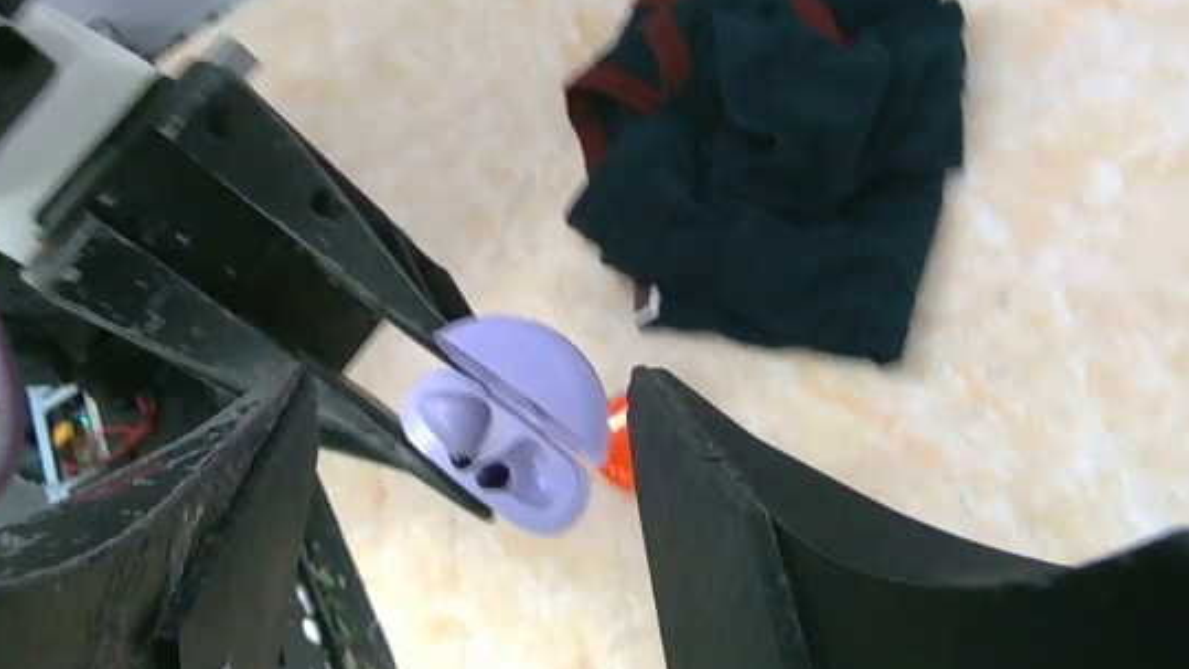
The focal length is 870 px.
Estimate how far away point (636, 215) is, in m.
0.432
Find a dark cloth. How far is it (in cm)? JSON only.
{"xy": [768, 118], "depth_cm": 41.0}
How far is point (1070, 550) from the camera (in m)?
0.354
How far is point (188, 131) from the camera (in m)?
0.201
